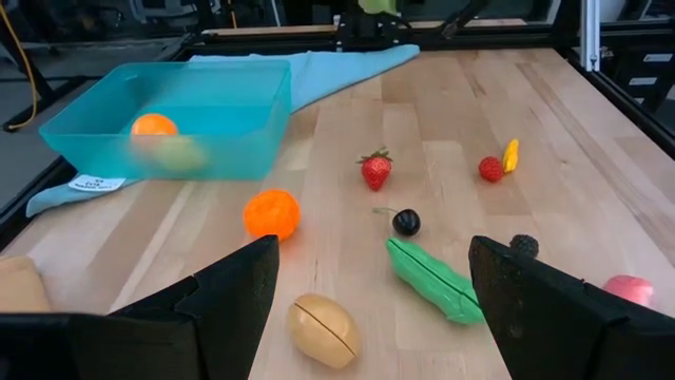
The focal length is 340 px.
- If a grayscale depth render shows close things white and distant things black, which would be whiter, the strawberry located at x=375, y=164 or the tan potato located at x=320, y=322?
- the tan potato
- In a coordinate system for this image where y increases upward, would the strawberry located at x=375, y=164 get a higher y value than the tan potato?
- yes
- An arm moving in from the image's left side grabs the first object it reaches horizontally. Which is it, the strawberry located at x=375, y=164 or the orange ball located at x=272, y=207?
- the orange ball
- In this photo, which edge of the strawberry located at x=375, y=164 faces toward the orange ball: right or left?
- left
- Measuring in pixels up from the bottom edge of the photo, is the strawberry located at x=375, y=164 at a lesser height than the tan potato?
- no
- A helper must lay a rope straight from the camera to one object. Which requires the shortest rope, the tan potato or the strawberry located at x=375, y=164?
- the tan potato
